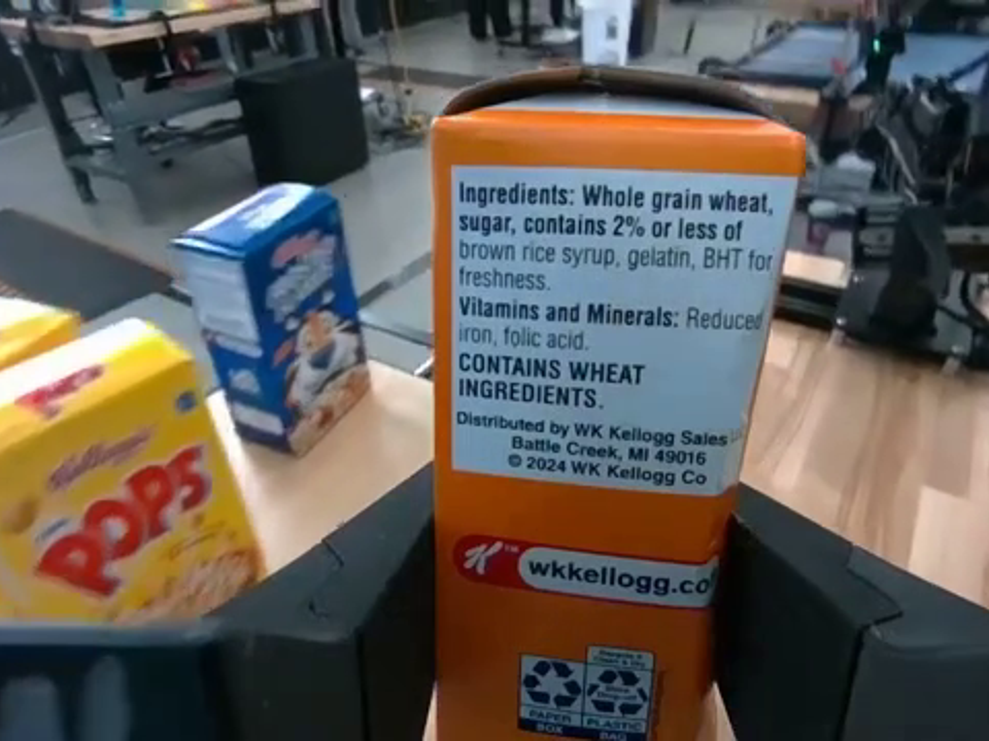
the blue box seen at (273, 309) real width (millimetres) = 79
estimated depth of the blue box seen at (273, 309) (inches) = 12
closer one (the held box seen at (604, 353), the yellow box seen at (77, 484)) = held box
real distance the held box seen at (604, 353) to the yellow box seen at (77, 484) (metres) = 0.20
